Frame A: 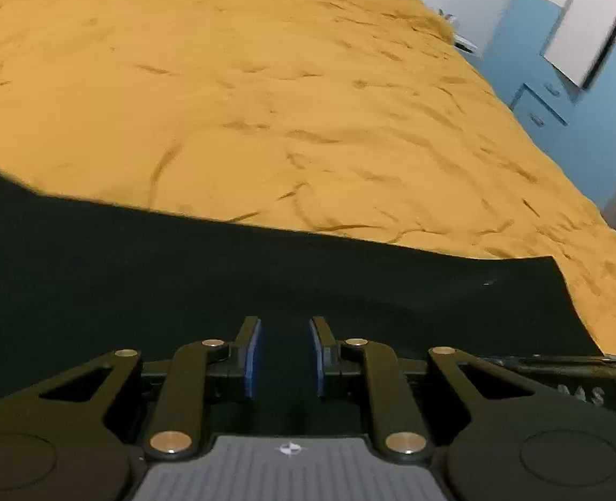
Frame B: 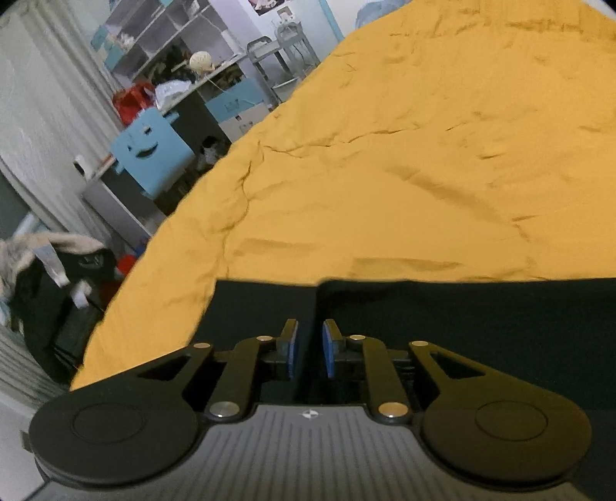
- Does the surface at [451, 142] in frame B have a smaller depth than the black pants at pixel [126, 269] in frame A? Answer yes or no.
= no
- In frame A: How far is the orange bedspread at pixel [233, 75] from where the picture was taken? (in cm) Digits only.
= 48.0
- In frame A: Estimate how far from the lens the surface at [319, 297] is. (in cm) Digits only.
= 27.9
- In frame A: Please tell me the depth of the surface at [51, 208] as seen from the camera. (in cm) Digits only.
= 25.3
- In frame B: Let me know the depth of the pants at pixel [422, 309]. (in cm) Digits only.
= 20.6
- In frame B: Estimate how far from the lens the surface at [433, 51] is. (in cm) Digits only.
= 59.4
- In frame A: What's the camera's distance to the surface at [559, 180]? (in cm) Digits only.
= 61.1
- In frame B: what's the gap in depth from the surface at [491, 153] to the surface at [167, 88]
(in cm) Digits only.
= 128.6
